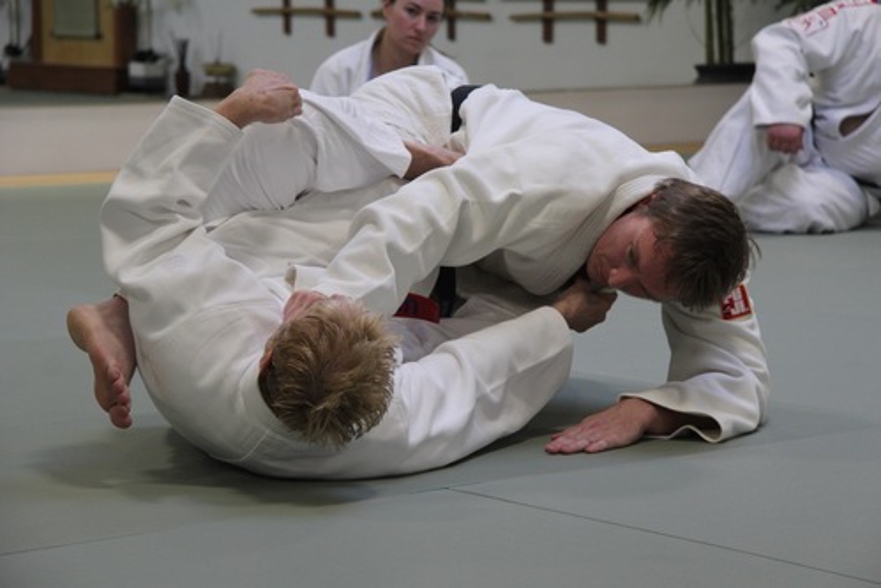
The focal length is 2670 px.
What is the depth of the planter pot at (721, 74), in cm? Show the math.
Opposite edges: (696, 74), (754, 72)
Actual size: about 32.9 cm
Size in pixels = sqrt((754 - 696)^2 + (74 - 72)^2) = 58 px
Depth = focal length * actual size / size in pixels = 2670 * 32.9 / 58 = 1514.5 cm
